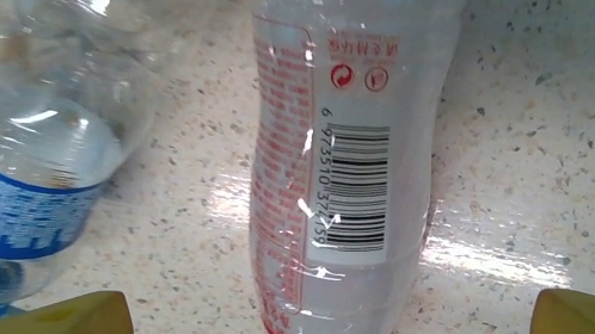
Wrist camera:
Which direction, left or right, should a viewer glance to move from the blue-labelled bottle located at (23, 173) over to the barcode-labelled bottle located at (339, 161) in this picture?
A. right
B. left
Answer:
A.
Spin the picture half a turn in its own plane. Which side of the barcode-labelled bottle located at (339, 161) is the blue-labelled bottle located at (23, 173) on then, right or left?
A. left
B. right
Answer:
B.
